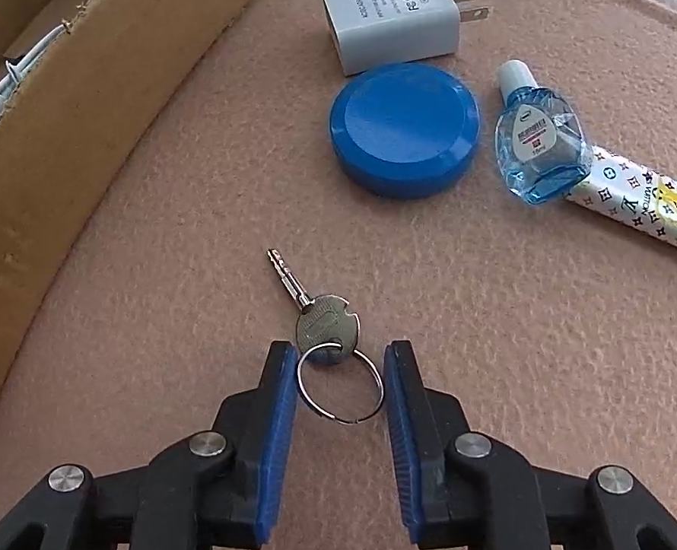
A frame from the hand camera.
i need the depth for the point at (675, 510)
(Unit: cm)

10.1 cm.

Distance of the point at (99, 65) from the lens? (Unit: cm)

12.6 cm.

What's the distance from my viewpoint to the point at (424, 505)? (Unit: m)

0.068 m.

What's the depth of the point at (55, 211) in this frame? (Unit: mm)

138 mm.

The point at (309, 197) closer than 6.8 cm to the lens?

No.

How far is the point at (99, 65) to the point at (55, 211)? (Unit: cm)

5.2 cm.

